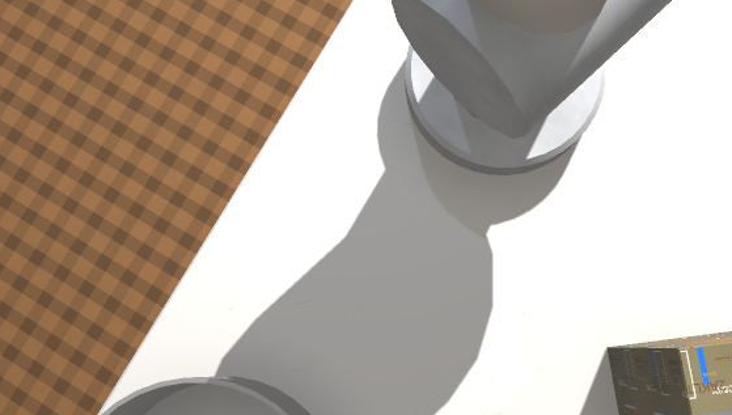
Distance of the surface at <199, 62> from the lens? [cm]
159.7 cm

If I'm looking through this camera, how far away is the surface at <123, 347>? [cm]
152.4 cm

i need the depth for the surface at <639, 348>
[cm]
53.1 cm

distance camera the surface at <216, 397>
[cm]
61.6 cm

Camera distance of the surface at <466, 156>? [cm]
60.6 cm

